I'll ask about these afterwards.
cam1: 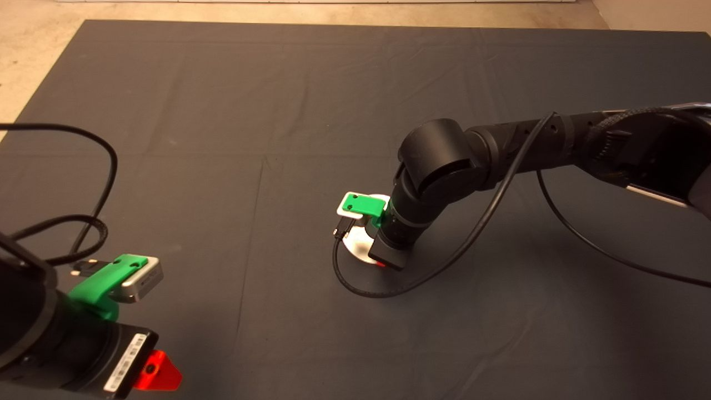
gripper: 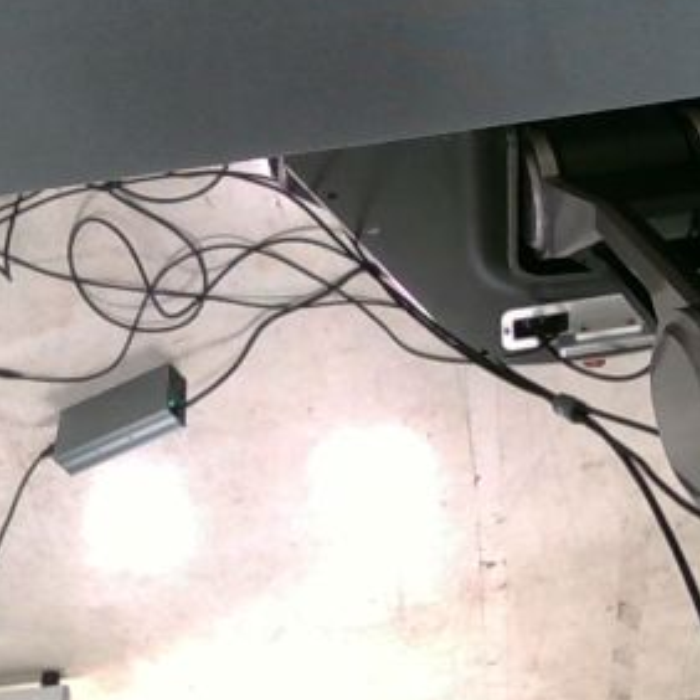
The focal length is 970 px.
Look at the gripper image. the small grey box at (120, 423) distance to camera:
1.39 m
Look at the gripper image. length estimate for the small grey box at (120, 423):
0.22 m
